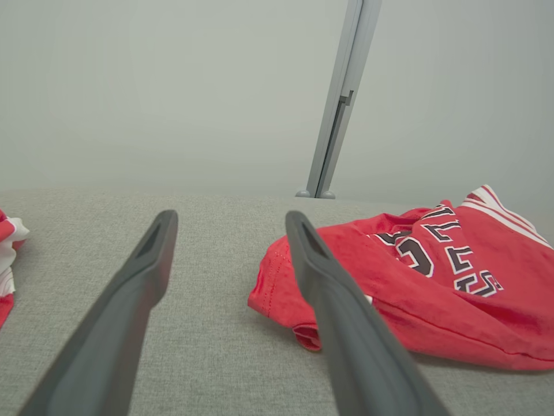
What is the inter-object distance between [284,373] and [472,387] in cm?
13.6

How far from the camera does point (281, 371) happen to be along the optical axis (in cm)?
20.0

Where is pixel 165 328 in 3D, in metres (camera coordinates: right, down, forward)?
(-0.085, 0.093, 0.210)

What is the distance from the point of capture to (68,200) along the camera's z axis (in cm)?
35.5

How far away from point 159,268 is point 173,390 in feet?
0.49

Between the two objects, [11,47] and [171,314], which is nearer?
[171,314]

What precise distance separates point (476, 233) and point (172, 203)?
37.0 cm

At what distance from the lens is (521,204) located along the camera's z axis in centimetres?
88.2

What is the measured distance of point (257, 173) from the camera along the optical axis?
727 millimetres

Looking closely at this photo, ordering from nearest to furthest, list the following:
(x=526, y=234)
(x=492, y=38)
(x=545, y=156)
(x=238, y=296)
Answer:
(x=238, y=296) < (x=526, y=234) < (x=492, y=38) < (x=545, y=156)

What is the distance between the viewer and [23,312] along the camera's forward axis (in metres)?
0.20

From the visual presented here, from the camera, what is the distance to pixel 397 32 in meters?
0.61

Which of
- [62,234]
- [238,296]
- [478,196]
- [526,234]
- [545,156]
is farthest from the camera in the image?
[545,156]

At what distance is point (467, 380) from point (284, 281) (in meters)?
0.15

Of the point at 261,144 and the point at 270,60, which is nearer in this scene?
the point at 270,60

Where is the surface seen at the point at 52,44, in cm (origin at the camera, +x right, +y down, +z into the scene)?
(-46.3, -33.9, 50.8)

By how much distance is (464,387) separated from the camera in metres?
0.22

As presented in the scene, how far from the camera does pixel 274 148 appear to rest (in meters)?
0.70

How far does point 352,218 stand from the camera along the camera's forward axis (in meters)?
0.41

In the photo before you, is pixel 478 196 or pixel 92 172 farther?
pixel 92 172

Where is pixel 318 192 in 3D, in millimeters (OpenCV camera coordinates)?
(110, -44, 795)

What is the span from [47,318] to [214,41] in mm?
568

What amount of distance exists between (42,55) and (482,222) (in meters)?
0.81
